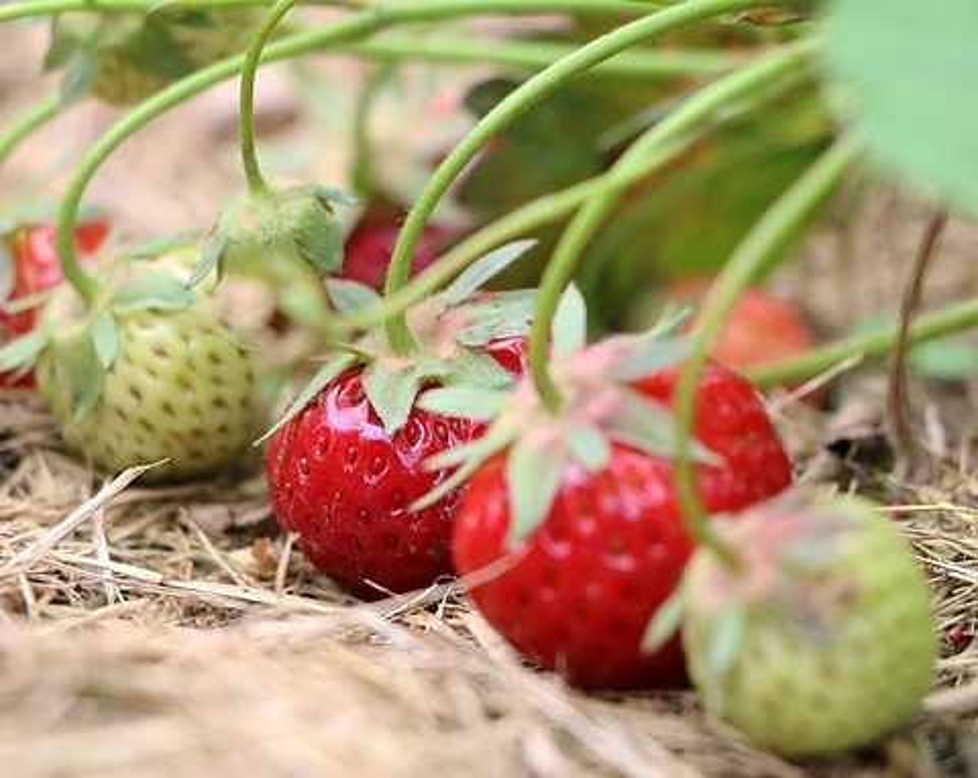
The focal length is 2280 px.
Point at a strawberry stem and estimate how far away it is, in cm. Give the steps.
Location: (726, 302)
Edges: (689, 530), (844, 139)
Size in pixels = sqrt((844 - 689)**2 + (530 - 139)**2) = 421 px
Physical size ~ 3.7 cm
Distance from the camera = focal length * physical size / size in pixels = 2280 * 3.7 / 421 = 20.0 cm
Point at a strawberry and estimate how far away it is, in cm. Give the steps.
Location: (600, 506)
Edges: (522, 652), (681, 347)
Size in pixels = sqrt((681 - 522)**2 + (652 - 347)**2) = 344 px
Physical size ~ 3.3 cm
Distance from the camera = focal length * physical size / size in pixels = 2280 * 3.3 / 344 = 21.9 cm
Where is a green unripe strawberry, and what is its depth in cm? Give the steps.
Location: (809, 626)
Edges: (787, 495), (832, 752)
Size in pixels = sqrt((832 - 787)**2 + (752 - 495)**2) = 261 px
Physical size ~ 2.3 cm
Distance from the camera = focal length * physical size / size in pixels = 2280 * 2.3 / 261 = 20.1 cm
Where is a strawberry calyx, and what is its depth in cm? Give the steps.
Location: (567, 424)
Edges: (412, 506), (685, 347)
Size in pixels = sqrt((685 - 412)**2 + (506 - 347)**2) = 316 px
Physical size ~ 3.0 cm
Distance from the camera = focal length * physical size / size in pixels = 2280 * 3.0 / 316 = 21.6 cm
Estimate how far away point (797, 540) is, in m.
0.200
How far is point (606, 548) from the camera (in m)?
0.214
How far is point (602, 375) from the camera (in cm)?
21.7
